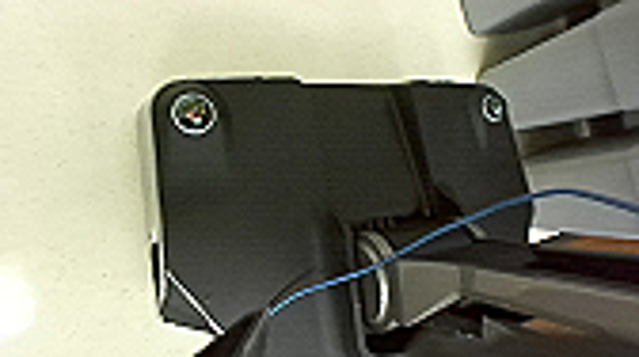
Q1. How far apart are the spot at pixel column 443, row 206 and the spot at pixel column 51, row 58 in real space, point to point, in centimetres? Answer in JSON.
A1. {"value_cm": 74.8}

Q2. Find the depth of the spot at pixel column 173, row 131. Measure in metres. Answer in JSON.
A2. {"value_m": 0.432}

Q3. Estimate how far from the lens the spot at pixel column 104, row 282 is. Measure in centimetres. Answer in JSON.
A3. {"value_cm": 62.5}

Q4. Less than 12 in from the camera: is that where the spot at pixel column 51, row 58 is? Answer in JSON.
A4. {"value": false}

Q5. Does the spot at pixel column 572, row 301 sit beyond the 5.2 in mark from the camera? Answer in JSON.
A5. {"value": true}

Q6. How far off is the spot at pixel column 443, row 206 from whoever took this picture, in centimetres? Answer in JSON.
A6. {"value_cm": 56.1}

